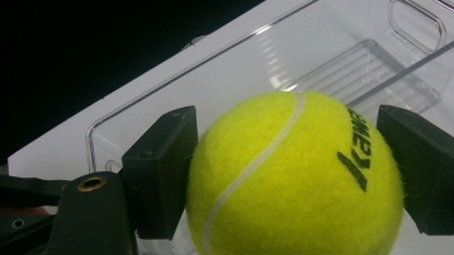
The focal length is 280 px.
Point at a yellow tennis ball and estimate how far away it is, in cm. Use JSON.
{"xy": [297, 188], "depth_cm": 6.5}
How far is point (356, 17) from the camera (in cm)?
26.8
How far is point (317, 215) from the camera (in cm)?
6.4
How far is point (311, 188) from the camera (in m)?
0.065
